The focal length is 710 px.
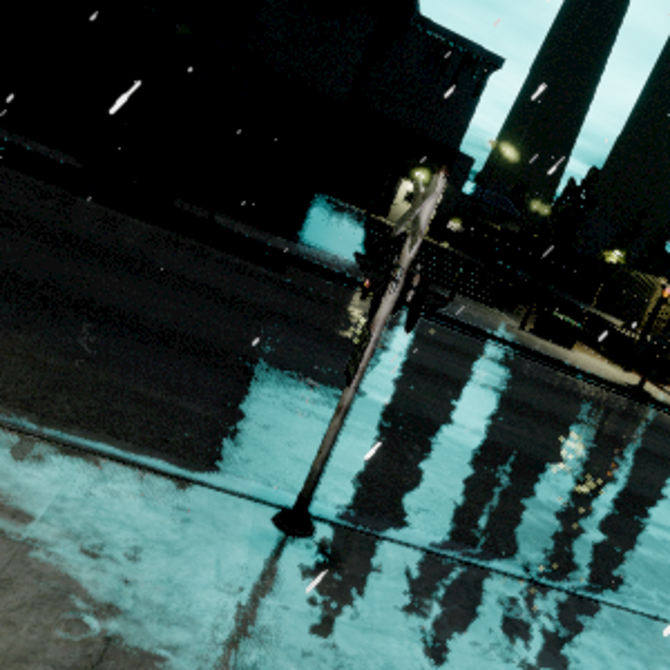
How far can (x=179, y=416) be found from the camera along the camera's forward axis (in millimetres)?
7558

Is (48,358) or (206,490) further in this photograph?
(48,358)

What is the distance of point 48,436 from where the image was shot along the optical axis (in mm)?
5584

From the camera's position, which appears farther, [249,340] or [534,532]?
[249,340]

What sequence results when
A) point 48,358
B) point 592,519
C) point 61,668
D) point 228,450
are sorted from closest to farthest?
point 61,668, point 228,450, point 48,358, point 592,519

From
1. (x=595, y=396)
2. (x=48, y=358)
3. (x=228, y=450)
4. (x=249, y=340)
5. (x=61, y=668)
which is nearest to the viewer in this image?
(x=61, y=668)

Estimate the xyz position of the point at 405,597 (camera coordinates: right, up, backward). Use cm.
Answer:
(53, -189, -514)

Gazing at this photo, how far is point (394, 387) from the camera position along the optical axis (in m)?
11.9

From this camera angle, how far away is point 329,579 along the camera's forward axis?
16.5 ft

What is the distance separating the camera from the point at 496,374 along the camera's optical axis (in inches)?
666

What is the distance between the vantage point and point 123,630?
393 centimetres

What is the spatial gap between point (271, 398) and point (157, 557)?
451 cm

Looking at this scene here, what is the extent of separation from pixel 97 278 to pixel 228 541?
7.34m

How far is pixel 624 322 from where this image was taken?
3008 centimetres

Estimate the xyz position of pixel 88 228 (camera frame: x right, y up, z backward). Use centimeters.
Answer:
(-459, 203, -1474)

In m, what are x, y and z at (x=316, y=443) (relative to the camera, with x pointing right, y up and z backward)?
(-0.15, -1.22, -8.20)

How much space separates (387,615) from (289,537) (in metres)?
0.97

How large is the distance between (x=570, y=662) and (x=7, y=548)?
3.75 meters

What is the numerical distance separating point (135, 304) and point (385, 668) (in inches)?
301

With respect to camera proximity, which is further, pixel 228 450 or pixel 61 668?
pixel 228 450

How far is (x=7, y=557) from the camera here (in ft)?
13.8

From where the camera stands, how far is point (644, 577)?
309 inches

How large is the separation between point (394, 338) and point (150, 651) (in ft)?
41.5
